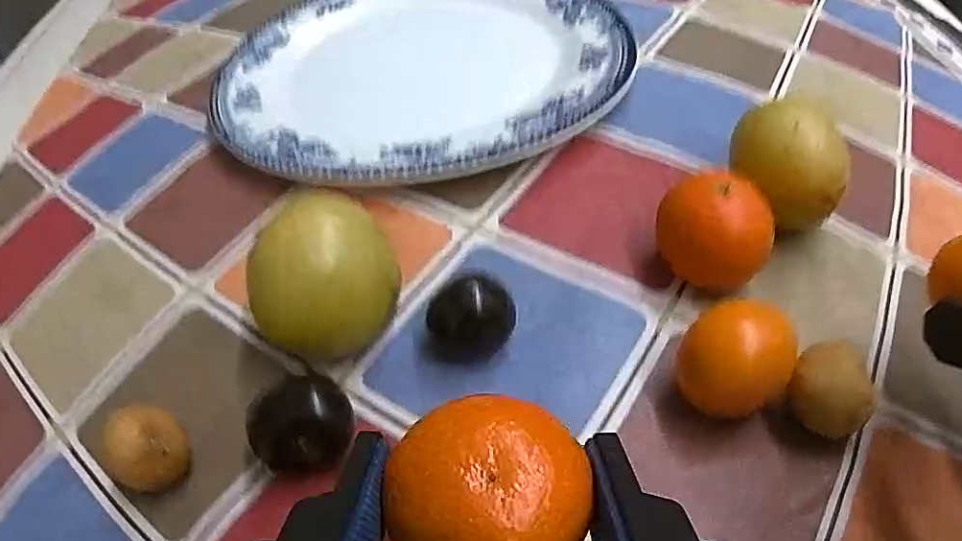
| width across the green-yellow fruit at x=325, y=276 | 4.6 cm |
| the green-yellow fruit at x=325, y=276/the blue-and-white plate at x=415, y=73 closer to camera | the green-yellow fruit |
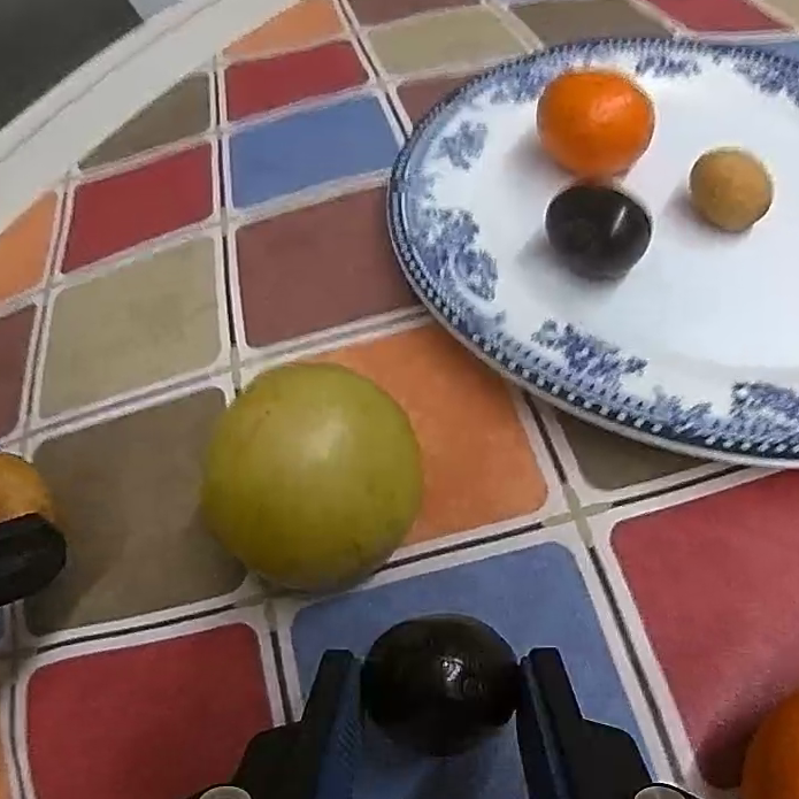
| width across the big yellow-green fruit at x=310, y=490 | 4.5 cm |
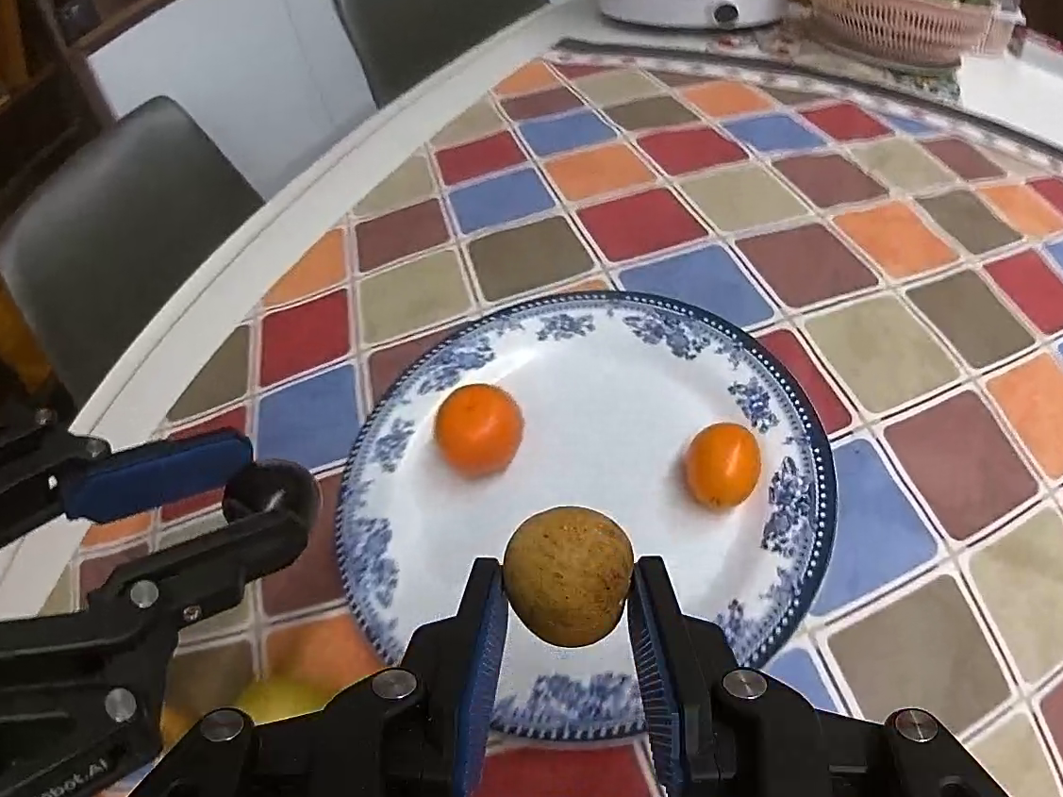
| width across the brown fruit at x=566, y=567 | 2.4 cm |
